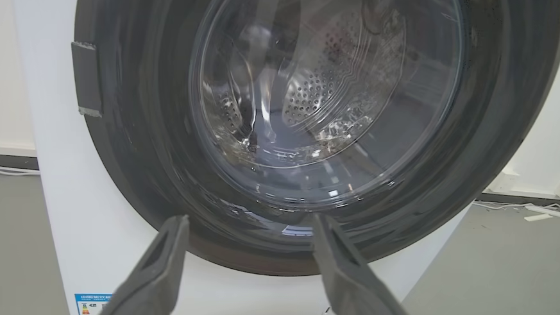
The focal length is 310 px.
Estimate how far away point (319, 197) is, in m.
0.403
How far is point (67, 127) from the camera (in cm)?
30.5
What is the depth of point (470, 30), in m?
0.305
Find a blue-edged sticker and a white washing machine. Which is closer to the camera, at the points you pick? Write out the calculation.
Blue-edged sticker: at (92, 302), depth ≈ 44.6 cm
White washing machine: at (274, 89), depth ≈ 34.9 cm
Depths: 34.9 < 44.6
Closer to the camera: white washing machine
